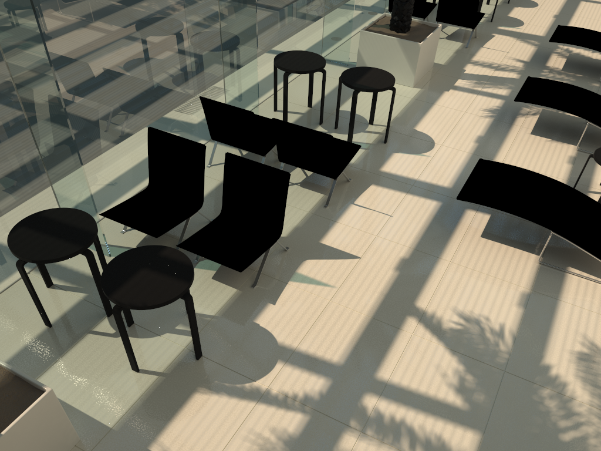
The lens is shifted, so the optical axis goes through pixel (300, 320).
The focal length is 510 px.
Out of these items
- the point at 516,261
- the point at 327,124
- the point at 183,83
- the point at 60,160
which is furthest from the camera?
the point at 327,124

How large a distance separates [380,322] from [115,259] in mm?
2307

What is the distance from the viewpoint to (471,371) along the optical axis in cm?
430

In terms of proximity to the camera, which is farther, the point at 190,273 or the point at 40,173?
the point at 40,173

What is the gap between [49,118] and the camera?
4.15 metres

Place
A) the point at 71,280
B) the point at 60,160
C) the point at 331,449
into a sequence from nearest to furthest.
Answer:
1. the point at 331,449
2. the point at 60,160
3. the point at 71,280

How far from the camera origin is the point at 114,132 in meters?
5.20

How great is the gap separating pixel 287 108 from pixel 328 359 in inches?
159

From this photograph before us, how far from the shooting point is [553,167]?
21.6 feet

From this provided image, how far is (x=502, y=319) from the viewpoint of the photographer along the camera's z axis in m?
4.73

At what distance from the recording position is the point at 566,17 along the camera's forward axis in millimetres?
10678

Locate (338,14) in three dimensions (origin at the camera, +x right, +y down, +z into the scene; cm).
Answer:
(61, -483, 809)

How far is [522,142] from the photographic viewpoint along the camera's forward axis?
23.0ft

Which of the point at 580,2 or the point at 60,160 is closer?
the point at 60,160

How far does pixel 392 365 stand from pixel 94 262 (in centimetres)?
259

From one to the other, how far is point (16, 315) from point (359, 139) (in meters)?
4.72

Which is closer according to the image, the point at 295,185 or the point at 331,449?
the point at 331,449

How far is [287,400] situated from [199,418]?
27.4 inches

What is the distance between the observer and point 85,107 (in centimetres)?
478

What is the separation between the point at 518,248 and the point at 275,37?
4.52 metres

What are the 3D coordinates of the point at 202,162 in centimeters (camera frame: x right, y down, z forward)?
(-96, -155, 502)

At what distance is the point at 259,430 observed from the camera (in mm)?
3849

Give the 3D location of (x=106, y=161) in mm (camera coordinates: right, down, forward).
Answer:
(-1993, -1638, 5256)
